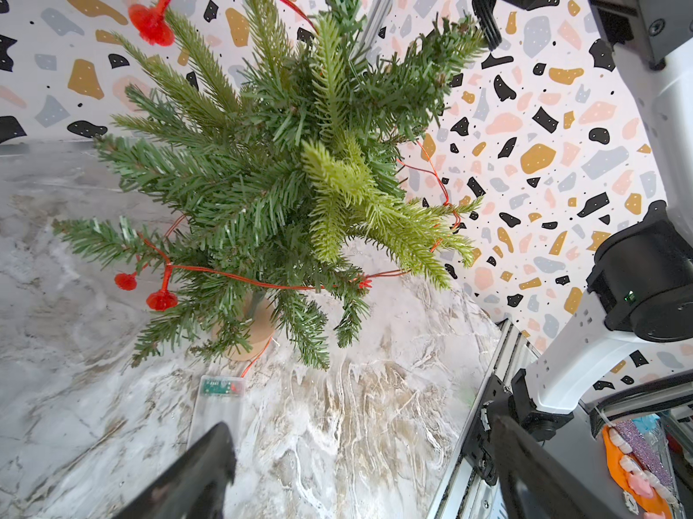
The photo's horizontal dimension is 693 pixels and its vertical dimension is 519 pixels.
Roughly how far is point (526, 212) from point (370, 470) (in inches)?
23.87

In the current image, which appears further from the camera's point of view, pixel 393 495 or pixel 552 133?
pixel 552 133

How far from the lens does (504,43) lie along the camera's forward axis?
1.981 feet

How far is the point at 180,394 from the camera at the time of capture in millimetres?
346

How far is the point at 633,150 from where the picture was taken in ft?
1.748

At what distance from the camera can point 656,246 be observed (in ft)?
0.815

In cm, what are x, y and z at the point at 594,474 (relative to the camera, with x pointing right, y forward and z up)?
(52.5, 56.7, -42.5)

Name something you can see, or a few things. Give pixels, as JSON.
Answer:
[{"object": "clear box", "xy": [217, 401]}]

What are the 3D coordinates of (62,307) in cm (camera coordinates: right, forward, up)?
(-31.7, 34.8, -5.1)

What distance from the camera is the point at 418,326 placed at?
0.586 m

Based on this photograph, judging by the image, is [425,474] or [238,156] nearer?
[238,156]

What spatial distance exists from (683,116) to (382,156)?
17.4 cm

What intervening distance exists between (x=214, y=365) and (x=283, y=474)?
149mm

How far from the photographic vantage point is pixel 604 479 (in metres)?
0.573

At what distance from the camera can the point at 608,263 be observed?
28.3 cm

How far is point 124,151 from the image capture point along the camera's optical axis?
0.183m

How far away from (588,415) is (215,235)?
91.0 centimetres

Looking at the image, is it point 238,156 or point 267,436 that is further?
point 267,436
